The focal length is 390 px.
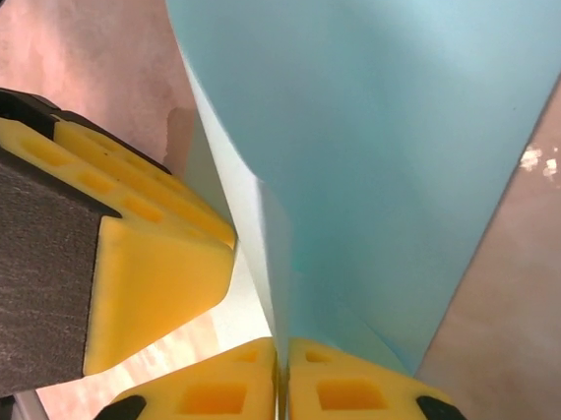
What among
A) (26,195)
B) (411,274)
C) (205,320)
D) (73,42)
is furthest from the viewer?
(73,42)

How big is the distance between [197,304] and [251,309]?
0.023 m

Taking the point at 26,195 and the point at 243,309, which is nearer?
the point at 26,195

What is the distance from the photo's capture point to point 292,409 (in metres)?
0.061

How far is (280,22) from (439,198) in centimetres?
6.1

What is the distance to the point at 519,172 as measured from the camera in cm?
7.3

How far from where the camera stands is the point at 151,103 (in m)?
0.146

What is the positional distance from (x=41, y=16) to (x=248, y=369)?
222mm

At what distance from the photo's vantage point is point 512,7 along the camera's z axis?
2.79 inches

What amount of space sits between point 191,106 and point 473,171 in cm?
9.2

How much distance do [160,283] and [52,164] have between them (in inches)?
1.37

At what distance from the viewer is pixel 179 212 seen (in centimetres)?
11.6

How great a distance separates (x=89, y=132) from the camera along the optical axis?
0.397 feet

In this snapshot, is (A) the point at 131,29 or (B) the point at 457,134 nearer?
(B) the point at 457,134

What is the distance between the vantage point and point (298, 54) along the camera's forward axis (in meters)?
0.099

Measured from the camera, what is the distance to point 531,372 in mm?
74

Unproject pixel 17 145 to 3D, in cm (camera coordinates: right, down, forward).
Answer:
(-5.3, -1.3, 7.7)

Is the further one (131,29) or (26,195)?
(131,29)

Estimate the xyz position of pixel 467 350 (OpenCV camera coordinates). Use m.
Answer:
(0.040, 0.030, 0.081)

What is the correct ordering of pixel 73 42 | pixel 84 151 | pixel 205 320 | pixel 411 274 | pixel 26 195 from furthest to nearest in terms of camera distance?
pixel 73 42
pixel 205 320
pixel 84 151
pixel 411 274
pixel 26 195

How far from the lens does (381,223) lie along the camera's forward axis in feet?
0.299

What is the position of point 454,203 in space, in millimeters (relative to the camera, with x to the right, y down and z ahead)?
(36, -1, 80)

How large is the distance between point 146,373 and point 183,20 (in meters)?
0.142
